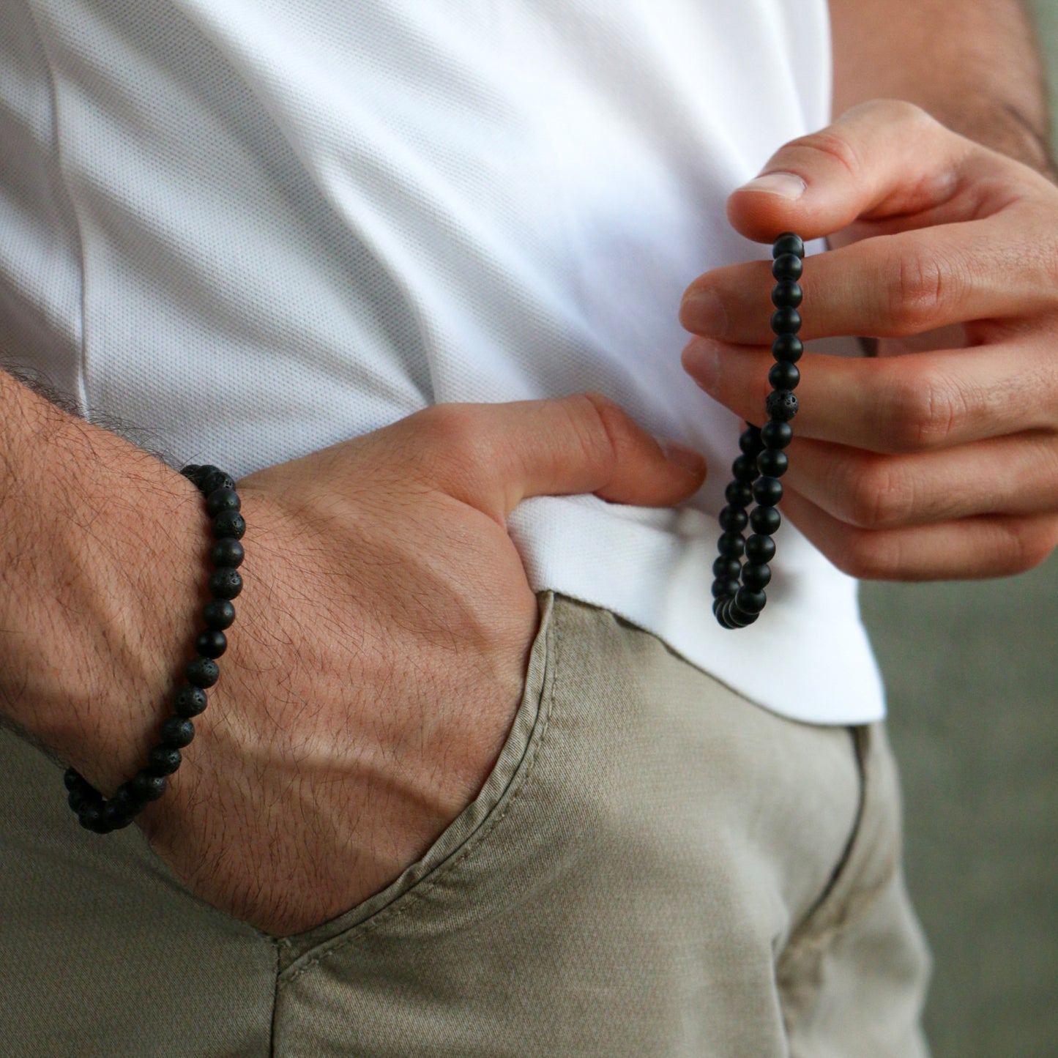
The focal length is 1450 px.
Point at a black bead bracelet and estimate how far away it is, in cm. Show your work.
Position in the image: (761, 460)
Edges: (732, 625), (799, 238)
Size in pixels = √((799 - 732)² + (625 - 238)²) = 393 px
Physical size ≈ 8.7 cm
Distance = focal length × physical size / size in pixels = 1450 × 8.7 / 393 = 32.1 cm
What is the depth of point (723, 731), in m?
0.347
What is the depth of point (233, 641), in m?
0.291
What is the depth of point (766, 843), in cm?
36.9
